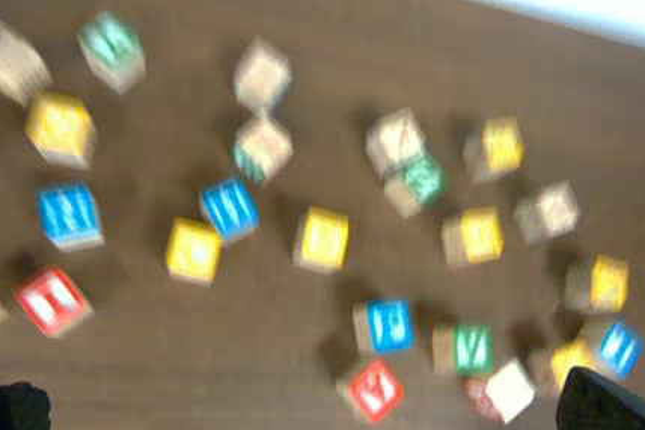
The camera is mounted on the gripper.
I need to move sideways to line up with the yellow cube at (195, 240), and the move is 2.4 inches to the left.
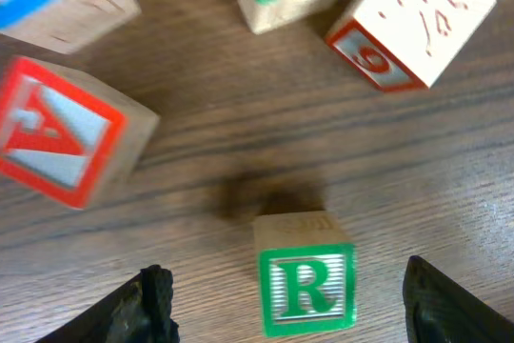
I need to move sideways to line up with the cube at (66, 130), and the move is 2.2 inches to the left.
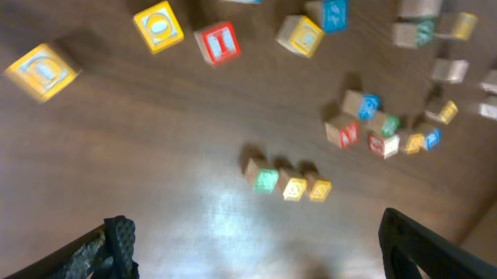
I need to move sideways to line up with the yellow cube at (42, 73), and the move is 5.8 inches to the left.
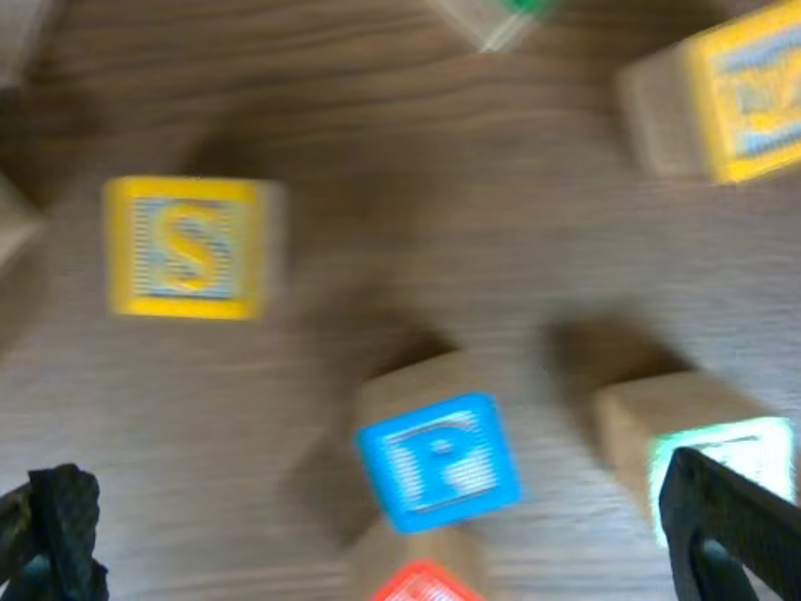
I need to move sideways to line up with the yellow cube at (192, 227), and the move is 1.5 inches to the left.
